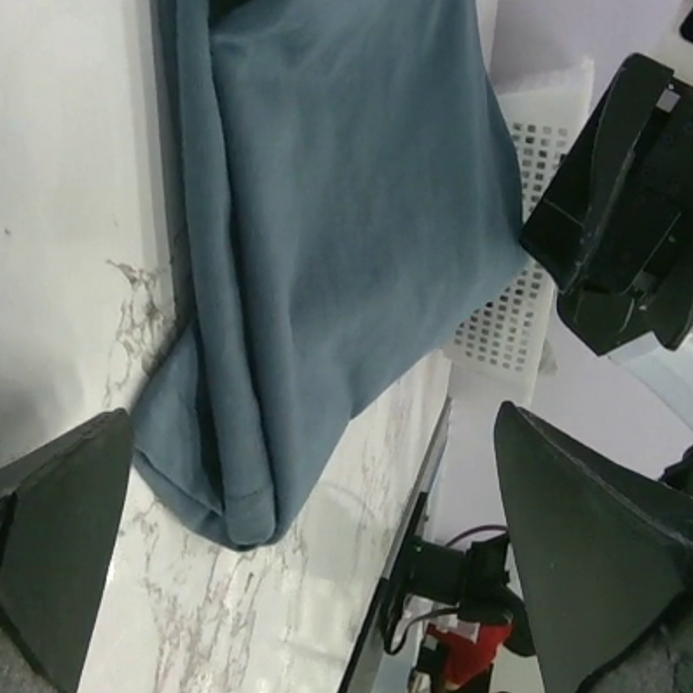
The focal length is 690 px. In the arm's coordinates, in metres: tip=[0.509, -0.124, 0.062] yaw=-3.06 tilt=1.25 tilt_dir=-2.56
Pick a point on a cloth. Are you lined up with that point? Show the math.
Cloth: at (353, 189)
Spot straight below the gripper: (109, 378)
Gap right in the image ≈ 0.106 m
Gap up in the image ≈ 0.027 m
Image right, in the arm's axes = (cos(yaw), sin(yaw)) = (cos(-3.06), sin(-3.06)) = (-0.997, -0.082)
Image up, in the arm's axes = (-sin(yaw), cos(yaw)) = (0.082, -0.997)
Move = gap right · image right + gap up · image up = 0.106 · (-0.997, -0.082) + 0.027 · (0.082, -0.997) = (-0.103, -0.036) m
New position = tip + move = (0.509, -0.124) + (-0.103, -0.036) = (0.406, -0.160) m
Length of the move = √((-0.103)² + (-0.036)²) = 0.109 m
Lined up (within 0.02 m)? 0.109 ≥ 0.02, so no
